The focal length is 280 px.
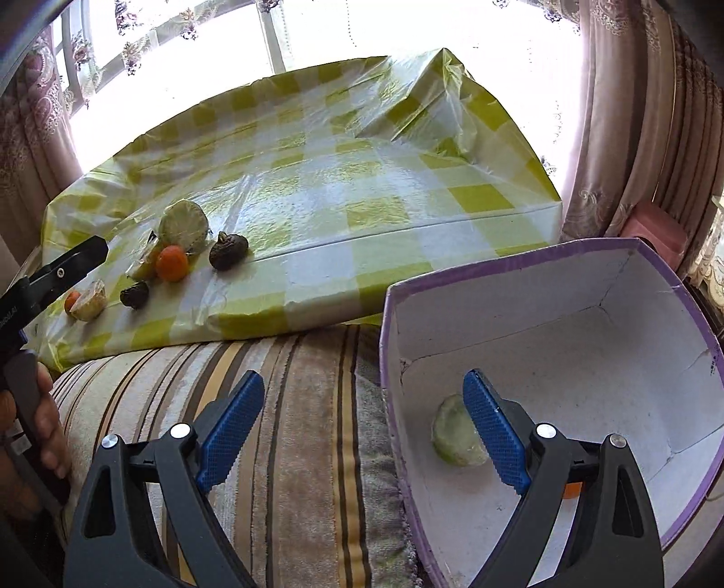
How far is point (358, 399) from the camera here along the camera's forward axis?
173 mm

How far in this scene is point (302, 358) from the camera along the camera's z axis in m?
0.190

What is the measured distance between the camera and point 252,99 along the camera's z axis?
0.516 metres

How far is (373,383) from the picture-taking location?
195 mm

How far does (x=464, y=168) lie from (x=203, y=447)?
36.7 centimetres

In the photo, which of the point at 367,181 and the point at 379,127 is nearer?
the point at 367,181

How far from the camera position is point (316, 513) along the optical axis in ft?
0.342

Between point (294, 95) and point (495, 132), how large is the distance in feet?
1.681

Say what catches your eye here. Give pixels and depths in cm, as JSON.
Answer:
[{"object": "purple-edged box", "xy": [521, 267], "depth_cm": 19.8}]

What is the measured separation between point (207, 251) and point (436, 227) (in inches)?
9.49

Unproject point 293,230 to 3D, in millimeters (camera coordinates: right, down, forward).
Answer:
(-69, -69, 264)

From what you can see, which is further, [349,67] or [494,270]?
[349,67]

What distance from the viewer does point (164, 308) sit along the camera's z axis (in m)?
0.223

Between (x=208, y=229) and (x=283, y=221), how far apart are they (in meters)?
0.094

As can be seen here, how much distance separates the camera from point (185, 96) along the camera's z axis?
1.570 feet

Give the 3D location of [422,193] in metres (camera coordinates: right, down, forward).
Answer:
(0.063, -0.114, 0.278)

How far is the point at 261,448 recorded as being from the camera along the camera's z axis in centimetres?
12.9

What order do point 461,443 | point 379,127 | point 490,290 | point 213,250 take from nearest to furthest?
point 461,443 → point 490,290 → point 213,250 → point 379,127
